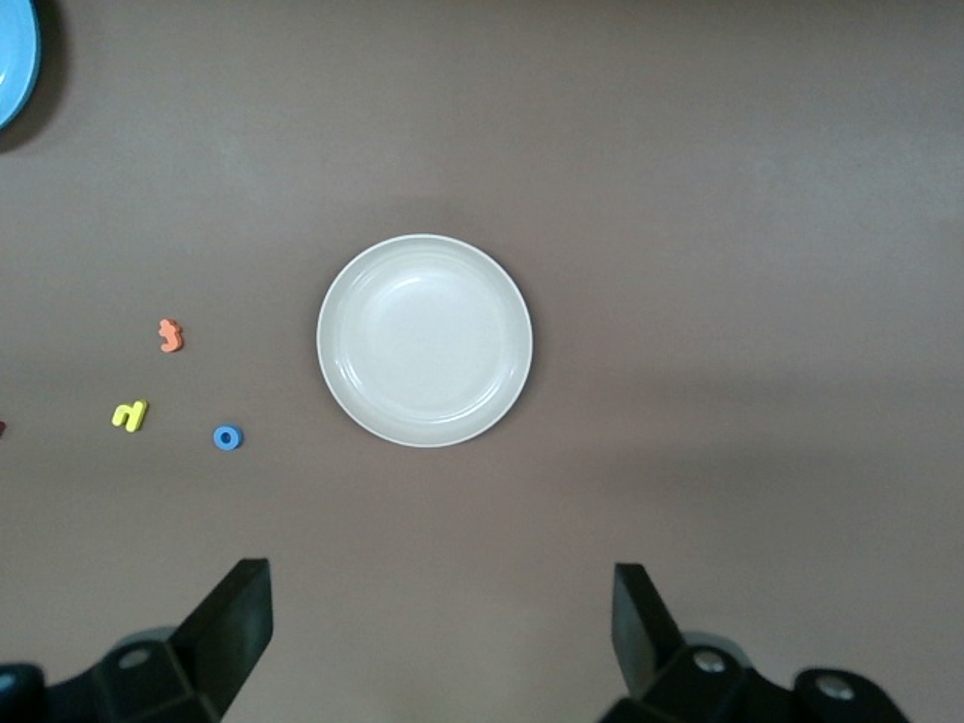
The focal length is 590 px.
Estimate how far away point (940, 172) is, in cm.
52.3
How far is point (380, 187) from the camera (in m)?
0.53
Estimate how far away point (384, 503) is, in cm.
59.3
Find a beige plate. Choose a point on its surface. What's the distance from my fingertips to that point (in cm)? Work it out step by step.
Where the fingertips would meet: pixel (447, 576), depth: about 16.4 cm
Beige plate: pixel (427, 341), depth: about 55.4 cm
Ahead = object depth - fingertip depth = 55.4 - 16.4 = 39.0 cm
Right of the fingertips: about -4.5 cm
Down from the fingertips: about -8.1 cm
Total distance = sqrt(ahead^2 + right^2 + down^2) = sqrt(39.0^2 + (-4.5)^2 + (-8.1)^2) = 40.1 cm
